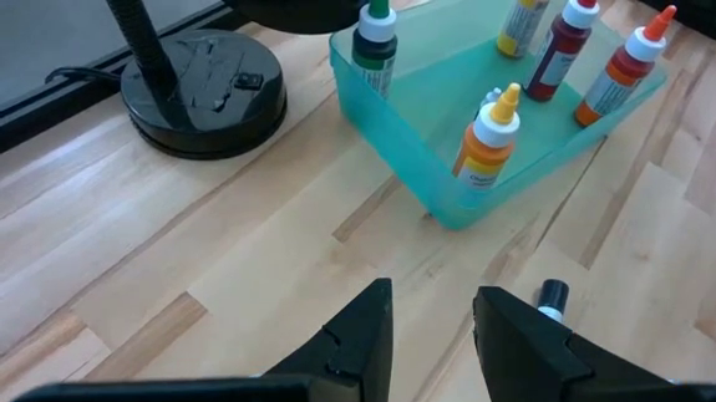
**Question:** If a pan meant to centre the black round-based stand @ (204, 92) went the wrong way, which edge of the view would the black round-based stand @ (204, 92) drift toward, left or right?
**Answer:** left

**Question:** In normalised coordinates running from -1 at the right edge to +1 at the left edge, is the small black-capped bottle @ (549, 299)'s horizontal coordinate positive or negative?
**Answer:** negative

